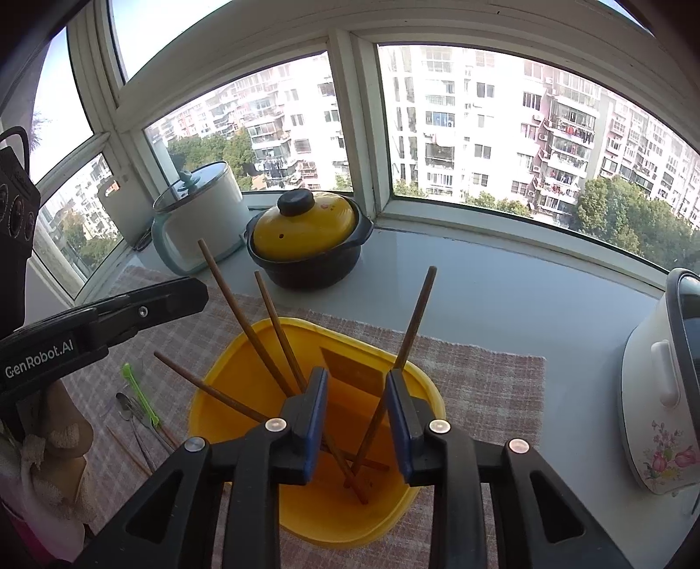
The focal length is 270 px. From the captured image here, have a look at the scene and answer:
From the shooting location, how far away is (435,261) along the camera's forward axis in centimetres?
38.7

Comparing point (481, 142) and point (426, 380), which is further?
point (481, 142)

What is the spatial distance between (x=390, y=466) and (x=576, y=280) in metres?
0.391

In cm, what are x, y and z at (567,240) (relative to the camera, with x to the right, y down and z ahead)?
(37.7, -11.2, 35.1)

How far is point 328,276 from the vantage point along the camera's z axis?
0.354 m

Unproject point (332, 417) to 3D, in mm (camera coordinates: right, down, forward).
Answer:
(-21, 117, 263)

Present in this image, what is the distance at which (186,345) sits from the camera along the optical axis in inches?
13.92

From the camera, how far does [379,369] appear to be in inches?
6.54

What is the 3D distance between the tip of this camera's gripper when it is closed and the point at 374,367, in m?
0.041

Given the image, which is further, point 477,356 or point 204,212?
point 204,212

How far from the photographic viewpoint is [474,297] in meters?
0.334

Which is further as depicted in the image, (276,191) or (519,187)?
(276,191)

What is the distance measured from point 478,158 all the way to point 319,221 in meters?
0.272

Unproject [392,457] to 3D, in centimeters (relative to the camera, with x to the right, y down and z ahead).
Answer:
(3.9, 14.8, 23.0)

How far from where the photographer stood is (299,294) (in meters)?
0.381

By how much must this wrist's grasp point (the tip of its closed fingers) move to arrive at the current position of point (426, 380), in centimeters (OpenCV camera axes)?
(3.9, 0.5, 1.1)

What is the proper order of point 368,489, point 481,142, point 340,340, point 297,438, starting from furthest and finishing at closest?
point 481,142 > point 368,489 > point 340,340 > point 297,438

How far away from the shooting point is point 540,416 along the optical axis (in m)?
0.217

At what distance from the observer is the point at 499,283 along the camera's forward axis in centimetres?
34.3

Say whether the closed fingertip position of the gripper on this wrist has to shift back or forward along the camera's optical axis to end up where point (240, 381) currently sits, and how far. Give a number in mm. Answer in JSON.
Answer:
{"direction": "forward", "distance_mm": 49}

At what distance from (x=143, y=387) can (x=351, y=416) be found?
0.332m

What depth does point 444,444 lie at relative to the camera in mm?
68

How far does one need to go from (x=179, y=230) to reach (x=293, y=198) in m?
0.224

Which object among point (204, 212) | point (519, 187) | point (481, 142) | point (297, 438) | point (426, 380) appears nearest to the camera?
point (297, 438)

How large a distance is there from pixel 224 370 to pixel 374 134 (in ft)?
1.221

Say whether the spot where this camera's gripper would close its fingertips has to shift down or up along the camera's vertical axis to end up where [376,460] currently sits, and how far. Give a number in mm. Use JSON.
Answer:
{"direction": "down", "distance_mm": 115}

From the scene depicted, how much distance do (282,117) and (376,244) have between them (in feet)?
0.986
